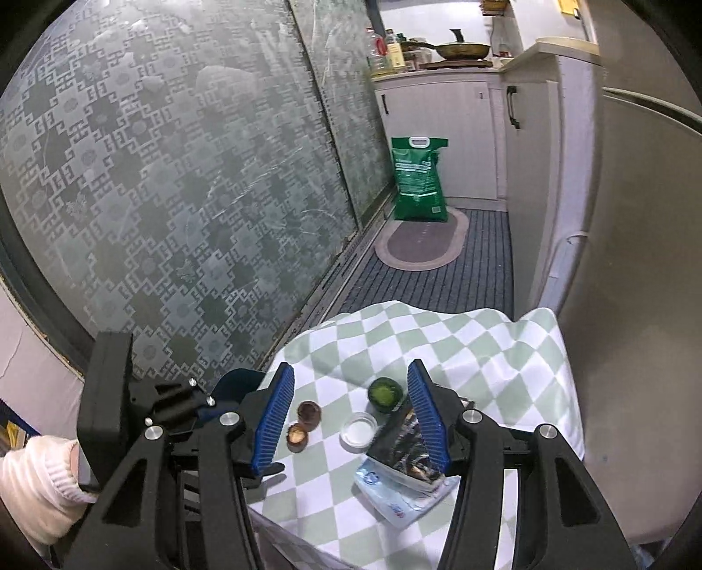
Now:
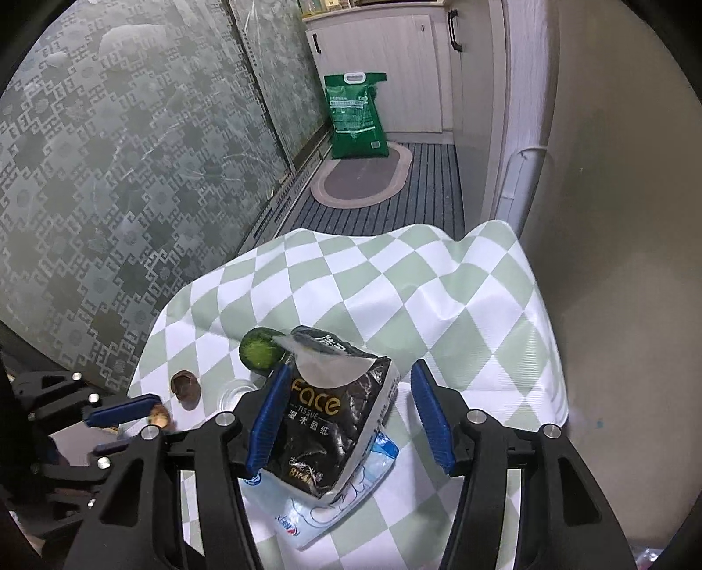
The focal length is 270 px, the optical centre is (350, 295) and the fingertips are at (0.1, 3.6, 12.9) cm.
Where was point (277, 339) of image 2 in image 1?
[397, 387]
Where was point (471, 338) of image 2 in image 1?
[521, 392]
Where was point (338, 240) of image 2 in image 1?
[427, 315]
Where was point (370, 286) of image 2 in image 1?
[459, 355]
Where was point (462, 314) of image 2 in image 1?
[517, 376]
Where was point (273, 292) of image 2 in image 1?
[387, 353]
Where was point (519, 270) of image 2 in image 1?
[556, 347]
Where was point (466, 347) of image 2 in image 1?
[517, 397]
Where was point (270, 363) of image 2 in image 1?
[391, 402]
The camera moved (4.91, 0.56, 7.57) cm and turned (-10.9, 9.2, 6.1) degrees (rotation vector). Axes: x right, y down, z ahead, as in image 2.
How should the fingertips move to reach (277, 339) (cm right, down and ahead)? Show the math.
Match in image 1: (397, 387)
Lens distortion: too large to triangulate
Estimated depth: about 13.8 cm
Right of the camera = (x - centre x) * depth / focal length = (277 - 350) * 13.8 / 270 = -3.7 cm
Down from the camera = (y - centre y) * depth / focal length = (339 - 295) * 13.8 / 270 = 2.2 cm
From the fingertips = (right, down, depth) - fingertips = (-3.7, 2.2, 13.8) - (0.1, 3.6, 12.9) = (-3.8, -1.4, 0.9) cm
Between the fingers? maybe
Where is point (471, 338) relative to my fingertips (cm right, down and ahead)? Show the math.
Match in image 1: (521, 392)
Lens distortion: too large to triangulate
Estimated depth: about 13.1 cm
Right of the camera: about 6.4 cm
Down from the camera: about 2.2 cm
From the fingertips = (right, down, depth) - fingertips = (6.4, 2.2, 13.1) - (0.1, 3.6, 12.9) = (6.3, -1.4, 0.2) cm
Between the fingers? no
